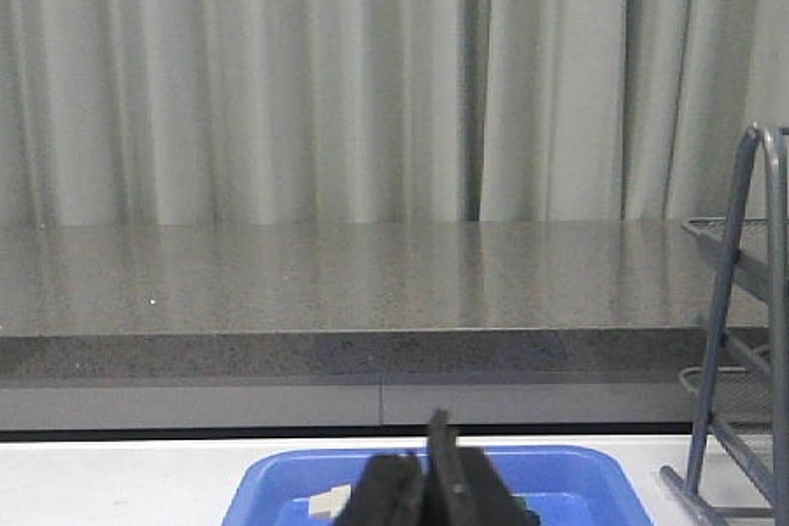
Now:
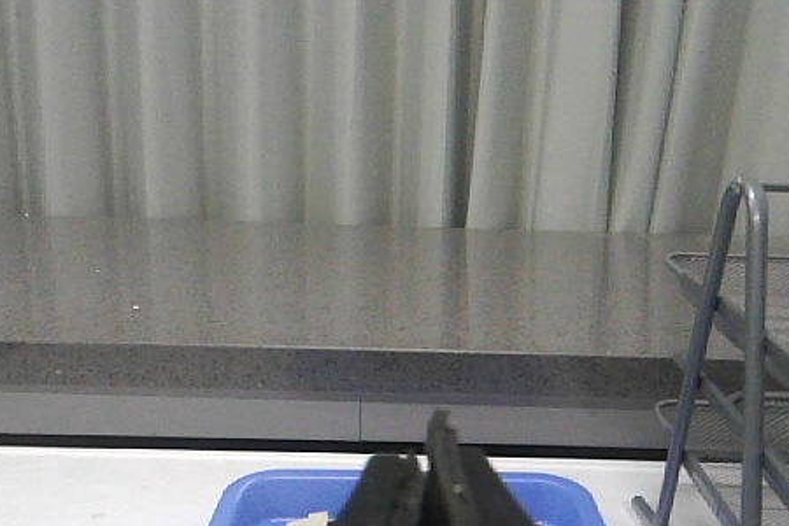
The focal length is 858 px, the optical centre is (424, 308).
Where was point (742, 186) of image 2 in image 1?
[759, 131]
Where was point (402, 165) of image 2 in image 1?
[412, 163]
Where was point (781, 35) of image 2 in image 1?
[788, 17]
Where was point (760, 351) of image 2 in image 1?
[784, 293]
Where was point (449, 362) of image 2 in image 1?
[468, 340]
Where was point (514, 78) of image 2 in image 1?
[521, 71]
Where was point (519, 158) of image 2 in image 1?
[530, 151]
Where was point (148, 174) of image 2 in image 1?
[160, 181]
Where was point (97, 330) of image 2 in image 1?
[114, 323]
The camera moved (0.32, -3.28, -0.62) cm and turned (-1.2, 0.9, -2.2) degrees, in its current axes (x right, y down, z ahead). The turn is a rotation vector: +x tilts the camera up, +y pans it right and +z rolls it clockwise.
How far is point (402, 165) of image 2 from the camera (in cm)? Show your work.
In image 1: (412, 163)
Lens distortion: small
With the camera's turn undone = (412, 163) rotated by (1.2, -0.9, 2.2) degrees = (404, 144)
Disparity in y = 144 - 165 = -21 px
Pixels from centre = 144 - 308 = -164 px
Depth = (focal length · move down - pixels from centre · move ahead) / disparity = (858 · (-3.28) - (-164) · (-0.62)) / (-21) = (-2814.24 - 101.68) / (-21) = -2915.92 / (-21) = 138.9 cm
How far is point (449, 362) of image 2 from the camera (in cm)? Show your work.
In image 1: (468, 340)
Lens distortion: small
With the camera's turn undone = (468, 340) rotated by (1.2, -0.9, 2.2) degrees = (454, 323)
Disparity in y = 323 - 362 = -39 px
Pixels from centre = 323 - 308 = 15 px
Depth = (focal length · move down - pixels from centre · move ahead) / disparity = (858 · (-3.28) - 15 · (-0.62)) / (-39) = (-2814.24 - (-9.3)) / (-39) = -2804.94 / (-39) = 71.9 cm
